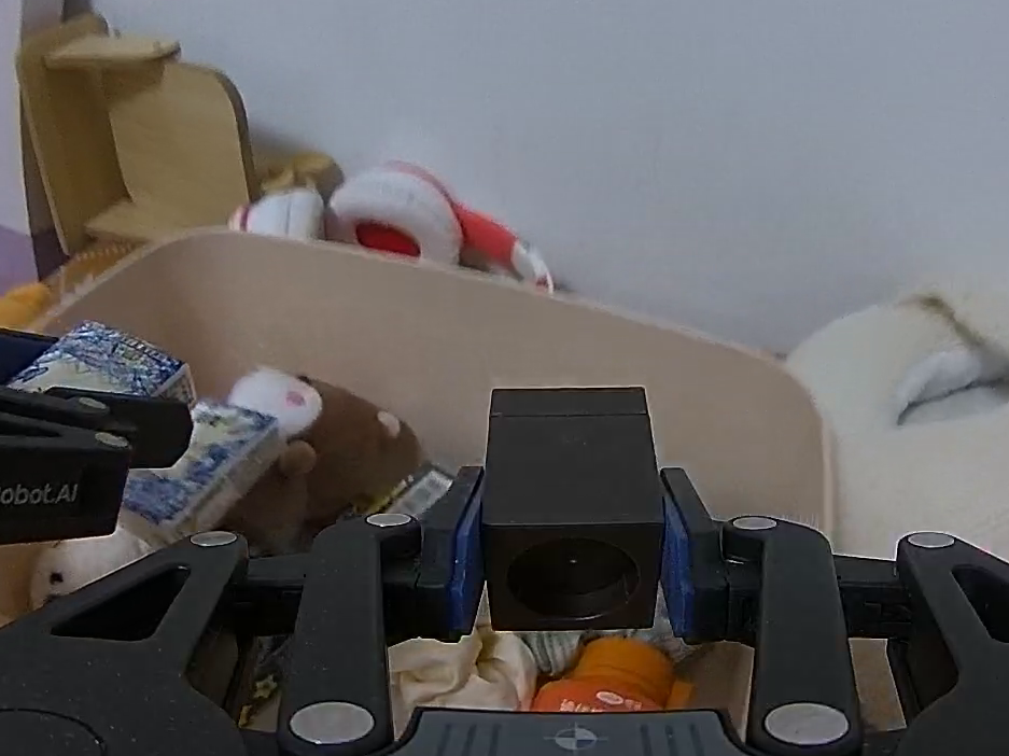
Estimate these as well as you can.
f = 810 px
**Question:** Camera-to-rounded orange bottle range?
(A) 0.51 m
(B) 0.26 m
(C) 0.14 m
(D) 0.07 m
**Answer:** (B) 0.26 m

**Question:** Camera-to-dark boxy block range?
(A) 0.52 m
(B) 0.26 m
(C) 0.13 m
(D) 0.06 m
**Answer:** (C) 0.13 m

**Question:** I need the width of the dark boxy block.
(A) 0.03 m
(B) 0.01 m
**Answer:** (A) 0.03 m

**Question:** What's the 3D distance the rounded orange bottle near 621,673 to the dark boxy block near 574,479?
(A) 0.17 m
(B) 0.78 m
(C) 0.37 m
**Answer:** (A) 0.17 m

